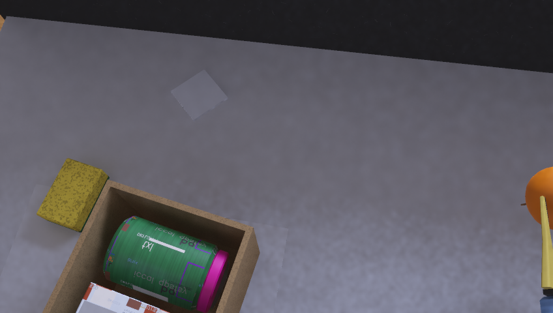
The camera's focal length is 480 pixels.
Operator: I'm checking: the tile @ (199, 95) further than 40 cm from the camera?
1. Yes
2. No
Robot: 1
Operator: i need the depth for the sponge @ (73, 195)
1. 75.4 cm
2. 45.6 cm
Robot: 1
Operator: Estimate depth: the point at (538, 190).
1. 41.8 cm
2. 59.0 cm
Robot: 2
Operator: Based on this photo, what's the distance between the jar @ (165, 264) and the point at (538, 190)?
1. 68.6 cm
2. 46.5 cm
3. 101.1 cm
Robot: 2
Operator: I'd like the distance from the camera to the jar @ (165, 264).
1. 38.6 cm
2. 25.7 cm
3. 58.0 cm
Robot: 3
Operator: Hey, which is nearer the camera, the point at (235, 266) or the point at (445, 251)?
1. the point at (445, 251)
2. the point at (235, 266)
Robot: 2
Operator: Report the point-to-point distance between the point at (235, 266) and the tile @ (199, 95).
1. 37.5 cm
2. 52.7 cm
3. 73.9 cm
4. 103.8 cm
Robot: 1
